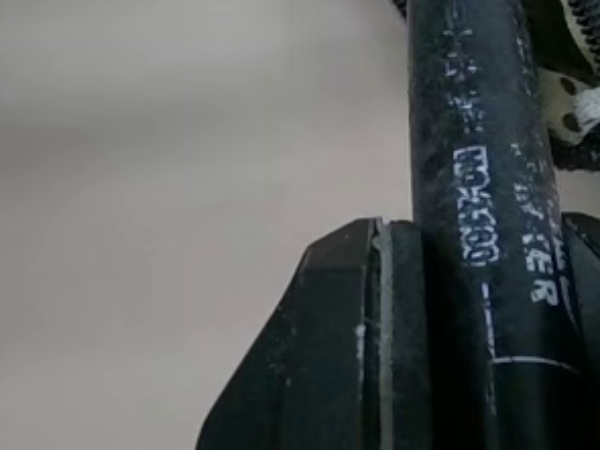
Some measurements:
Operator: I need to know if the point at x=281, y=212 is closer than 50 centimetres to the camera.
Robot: Yes.
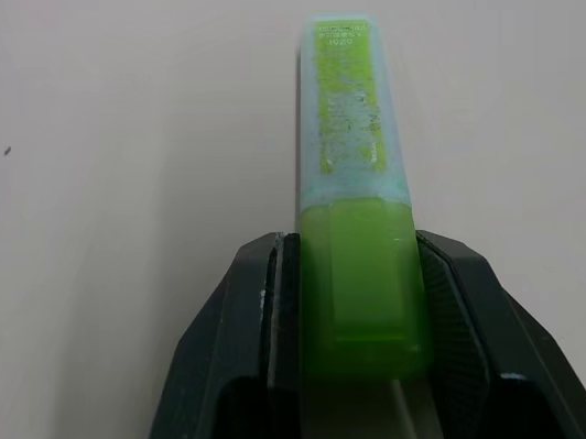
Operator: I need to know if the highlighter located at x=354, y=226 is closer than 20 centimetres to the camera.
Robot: Yes.
